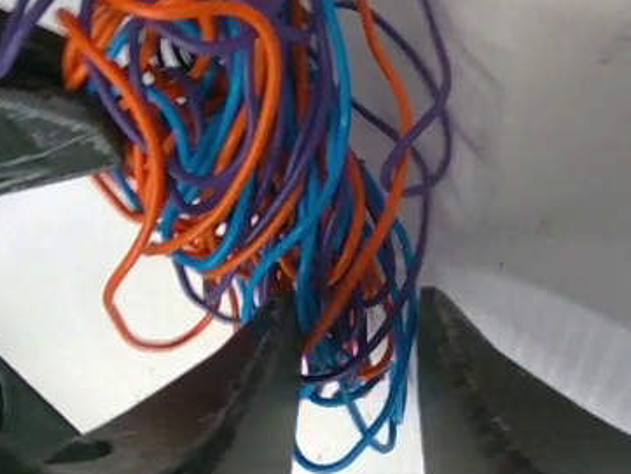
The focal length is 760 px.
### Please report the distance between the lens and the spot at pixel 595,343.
14.1 centimetres

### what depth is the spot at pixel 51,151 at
13.2 centimetres

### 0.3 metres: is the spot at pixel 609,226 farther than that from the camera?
No

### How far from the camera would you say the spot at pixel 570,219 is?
13.6 centimetres

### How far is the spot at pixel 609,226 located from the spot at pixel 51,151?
9.9 centimetres

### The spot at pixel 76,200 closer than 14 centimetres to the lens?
No

